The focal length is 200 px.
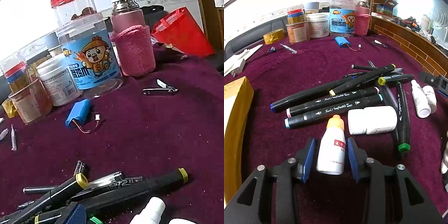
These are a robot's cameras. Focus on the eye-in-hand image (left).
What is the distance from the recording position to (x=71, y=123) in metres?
0.33

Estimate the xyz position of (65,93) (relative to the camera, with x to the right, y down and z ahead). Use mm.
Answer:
(-106, -44, 448)

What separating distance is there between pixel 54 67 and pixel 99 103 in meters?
0.14

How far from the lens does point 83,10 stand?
14.34 inches

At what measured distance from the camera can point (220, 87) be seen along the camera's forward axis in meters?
0.26

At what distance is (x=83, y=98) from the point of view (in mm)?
435

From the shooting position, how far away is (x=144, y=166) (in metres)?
0.20

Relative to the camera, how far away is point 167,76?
0.35 meters

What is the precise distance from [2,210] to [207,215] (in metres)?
0.26

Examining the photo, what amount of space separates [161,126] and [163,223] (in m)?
0.14

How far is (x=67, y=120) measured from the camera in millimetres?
335

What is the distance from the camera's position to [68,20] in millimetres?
370

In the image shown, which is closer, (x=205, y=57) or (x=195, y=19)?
(x=205, y=57)

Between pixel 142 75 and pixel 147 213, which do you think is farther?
pixel 142 75

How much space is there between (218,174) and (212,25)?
1.42m

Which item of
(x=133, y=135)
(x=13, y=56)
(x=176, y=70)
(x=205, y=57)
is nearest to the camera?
(x=133, y=135)

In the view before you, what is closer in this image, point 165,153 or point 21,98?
point 165,153

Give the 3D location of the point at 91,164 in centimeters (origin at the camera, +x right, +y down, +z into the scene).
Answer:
(-2.6, 6.2, 23.8)

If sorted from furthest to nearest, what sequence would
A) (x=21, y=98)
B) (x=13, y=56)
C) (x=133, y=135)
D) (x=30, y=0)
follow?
(x=13, y=56)
(x=30, y=0)
(x=21, y=98)
(x=133, y=135)

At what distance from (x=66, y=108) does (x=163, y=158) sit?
28.0cm

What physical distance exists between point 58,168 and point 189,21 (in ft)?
3.39

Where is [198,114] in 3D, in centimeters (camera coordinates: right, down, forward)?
(10.9, 0.1, 24.1)

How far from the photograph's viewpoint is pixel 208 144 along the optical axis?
19.0 cm
